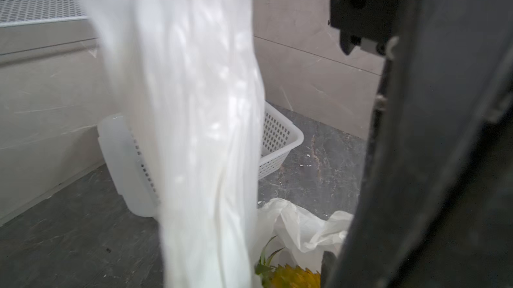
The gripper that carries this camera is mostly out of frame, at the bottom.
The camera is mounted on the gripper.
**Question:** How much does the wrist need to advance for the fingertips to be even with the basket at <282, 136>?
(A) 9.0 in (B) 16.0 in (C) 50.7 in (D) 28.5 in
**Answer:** (B)

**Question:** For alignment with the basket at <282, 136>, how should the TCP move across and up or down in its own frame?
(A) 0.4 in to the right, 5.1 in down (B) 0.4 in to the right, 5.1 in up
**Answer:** (A)

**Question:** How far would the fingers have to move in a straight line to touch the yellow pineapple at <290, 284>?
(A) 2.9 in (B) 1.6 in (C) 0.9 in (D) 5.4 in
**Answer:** (C)

